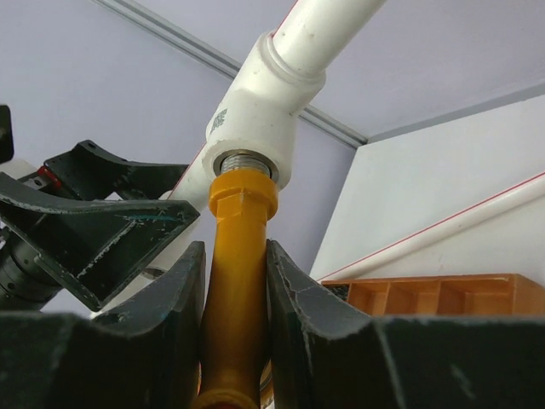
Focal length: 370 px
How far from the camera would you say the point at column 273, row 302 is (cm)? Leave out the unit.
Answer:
9.9
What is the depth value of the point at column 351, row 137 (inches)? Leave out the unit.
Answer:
35.1
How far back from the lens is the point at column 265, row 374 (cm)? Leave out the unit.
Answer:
10.3
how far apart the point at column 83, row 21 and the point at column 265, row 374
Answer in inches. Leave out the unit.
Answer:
31.6
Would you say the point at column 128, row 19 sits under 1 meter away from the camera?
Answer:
Yes.
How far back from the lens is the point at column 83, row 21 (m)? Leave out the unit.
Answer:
0.688
